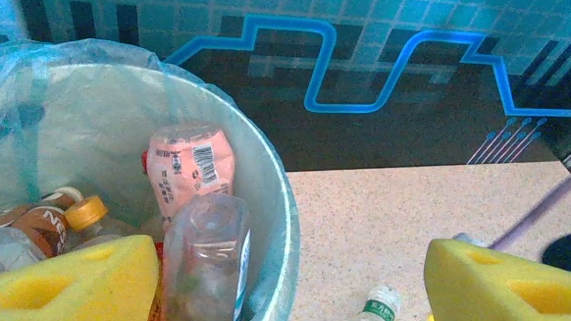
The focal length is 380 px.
To carry something from the bottle at pixel (207, 237) over to the orange cap at pixel (84, 212), which direction in the camera image does the arm travel, left or right? left
Splitting the image with a vertical line between the orange cap at pixel (84, 212) and the bottle at pixel (207, 237), is the bottle at pixel (207, 237) in the right or left part? right
